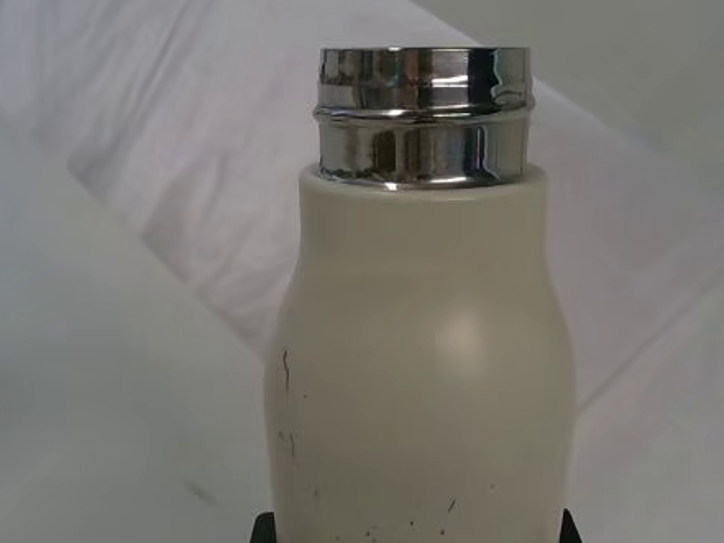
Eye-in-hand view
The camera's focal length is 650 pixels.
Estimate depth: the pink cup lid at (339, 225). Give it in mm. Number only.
Can't see any pink cup lid.
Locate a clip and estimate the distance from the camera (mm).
Not in view.
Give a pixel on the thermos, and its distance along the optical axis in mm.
(421, 409), 112 mm
